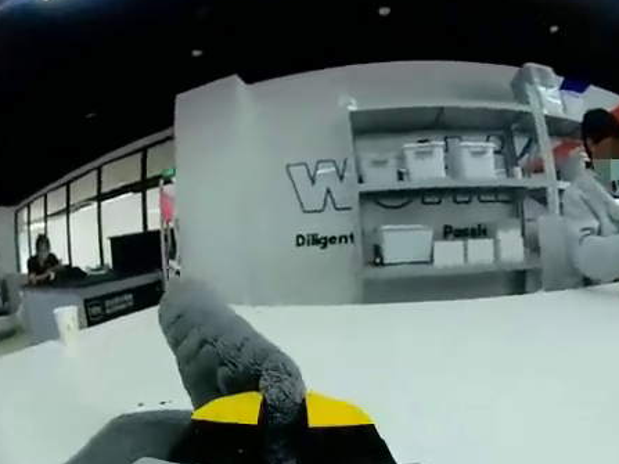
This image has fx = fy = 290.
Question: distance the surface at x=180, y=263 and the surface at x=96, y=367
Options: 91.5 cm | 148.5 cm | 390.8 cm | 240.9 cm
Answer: 240.9 cm

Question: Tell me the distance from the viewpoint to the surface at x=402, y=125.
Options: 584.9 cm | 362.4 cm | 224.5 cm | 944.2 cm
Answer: 224.5 cm

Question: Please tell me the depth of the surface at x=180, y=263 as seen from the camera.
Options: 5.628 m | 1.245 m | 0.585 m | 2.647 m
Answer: 2.647 m

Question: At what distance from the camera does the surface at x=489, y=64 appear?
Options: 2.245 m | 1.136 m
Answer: 2.245 m

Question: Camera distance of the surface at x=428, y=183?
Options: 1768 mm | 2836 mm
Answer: 1768 mm

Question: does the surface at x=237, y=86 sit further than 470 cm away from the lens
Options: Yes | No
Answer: No

